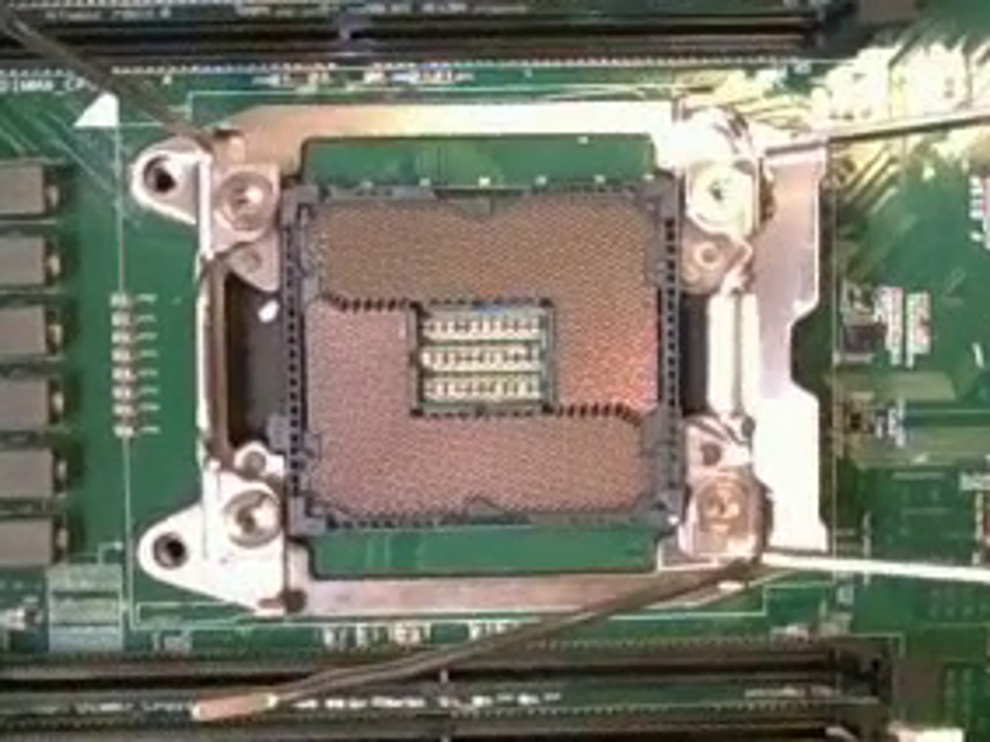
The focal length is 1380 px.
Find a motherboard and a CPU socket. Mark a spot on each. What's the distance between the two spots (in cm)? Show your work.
Motherboard: pixel (96, 491), depth: about 20.9 cm
CPU socket: pixel (477, 351), depth: about 20.8 cm
Gap across the image: about 6.1 cm
Depth gap = 20.9 - 20.8 = 0.1 cm
Distance = sqrt(gap across the image^2 + depth gap^2) = sqrt(6.1^2 + 0.1^2) = 6.1 cm
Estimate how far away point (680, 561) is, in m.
0.209
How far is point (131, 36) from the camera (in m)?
0.204
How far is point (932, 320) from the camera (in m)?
0.209
